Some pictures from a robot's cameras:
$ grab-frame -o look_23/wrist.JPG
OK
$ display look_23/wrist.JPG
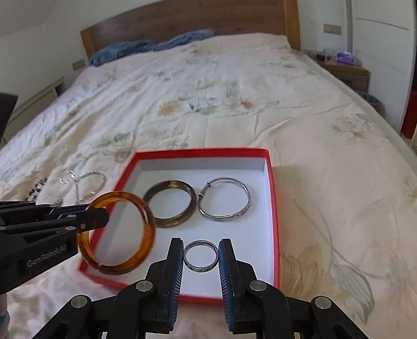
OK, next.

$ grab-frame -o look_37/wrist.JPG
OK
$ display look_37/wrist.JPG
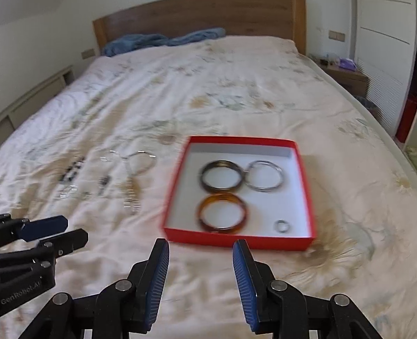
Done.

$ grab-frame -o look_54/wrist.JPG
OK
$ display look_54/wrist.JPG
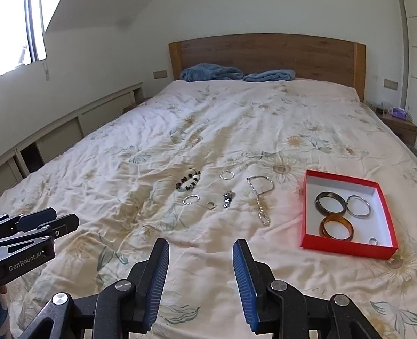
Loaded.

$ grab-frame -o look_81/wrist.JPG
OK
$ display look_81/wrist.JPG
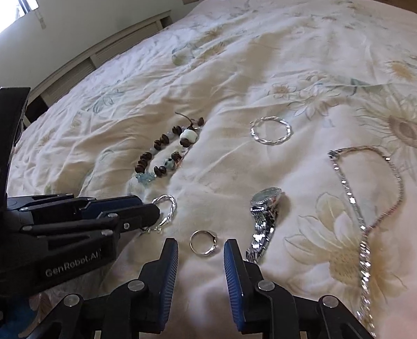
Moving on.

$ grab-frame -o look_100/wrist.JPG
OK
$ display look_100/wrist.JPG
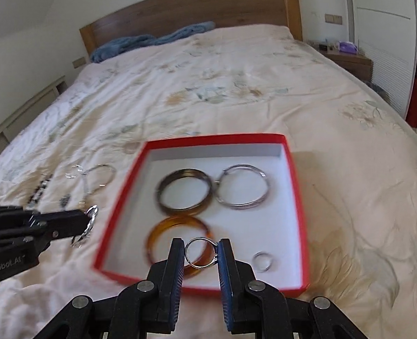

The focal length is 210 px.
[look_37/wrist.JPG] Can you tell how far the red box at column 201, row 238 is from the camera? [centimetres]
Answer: Roughly 26.6 centimetres.
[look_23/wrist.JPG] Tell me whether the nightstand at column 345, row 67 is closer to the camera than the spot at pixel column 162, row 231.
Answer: No.
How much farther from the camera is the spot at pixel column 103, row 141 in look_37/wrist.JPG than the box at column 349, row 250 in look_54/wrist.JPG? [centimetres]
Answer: 21.9 centimetres.
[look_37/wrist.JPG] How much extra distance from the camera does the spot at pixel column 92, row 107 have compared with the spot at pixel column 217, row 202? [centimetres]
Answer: Roughly 40.9 centimetres.
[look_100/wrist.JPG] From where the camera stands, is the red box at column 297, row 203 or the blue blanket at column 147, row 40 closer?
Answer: The red box.
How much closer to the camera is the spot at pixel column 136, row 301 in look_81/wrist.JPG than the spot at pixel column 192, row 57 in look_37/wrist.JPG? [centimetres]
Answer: 103.7 centimetres.
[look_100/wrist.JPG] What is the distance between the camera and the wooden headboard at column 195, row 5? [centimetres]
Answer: Roughly 131.4 centimetres.
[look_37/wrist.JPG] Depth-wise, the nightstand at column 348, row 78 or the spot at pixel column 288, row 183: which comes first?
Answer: The spot at pixel column 288, row 183.
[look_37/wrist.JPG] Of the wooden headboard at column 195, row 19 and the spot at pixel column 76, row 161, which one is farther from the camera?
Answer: The wooden headboard at column 195, row 19.
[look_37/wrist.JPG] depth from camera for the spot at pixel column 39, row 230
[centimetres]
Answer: Roughly 15.2 centimetres.
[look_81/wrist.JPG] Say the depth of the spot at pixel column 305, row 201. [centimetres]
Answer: Roughly 13.9 centimetres.
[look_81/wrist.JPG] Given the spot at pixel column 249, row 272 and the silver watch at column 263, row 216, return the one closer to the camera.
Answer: The spot at pixel column 249, row 272.
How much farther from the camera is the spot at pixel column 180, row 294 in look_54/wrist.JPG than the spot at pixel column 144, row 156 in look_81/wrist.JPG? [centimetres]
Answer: 5.6 centimetres.
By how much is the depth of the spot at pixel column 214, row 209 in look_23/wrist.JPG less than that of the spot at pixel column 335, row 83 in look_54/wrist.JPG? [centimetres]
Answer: 106.0 centimetres.
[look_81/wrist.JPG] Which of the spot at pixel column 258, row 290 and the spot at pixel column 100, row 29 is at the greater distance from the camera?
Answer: The spot at pixel column 100, row 29.
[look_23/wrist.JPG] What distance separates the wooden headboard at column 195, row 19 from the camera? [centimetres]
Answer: Roughly 139.2 centimetres.
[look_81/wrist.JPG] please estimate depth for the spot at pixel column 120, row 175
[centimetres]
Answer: Roughly 21.2 centimetres.
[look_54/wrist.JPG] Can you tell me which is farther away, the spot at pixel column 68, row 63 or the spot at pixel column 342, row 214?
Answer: The spot at pixel column 68, row 63.
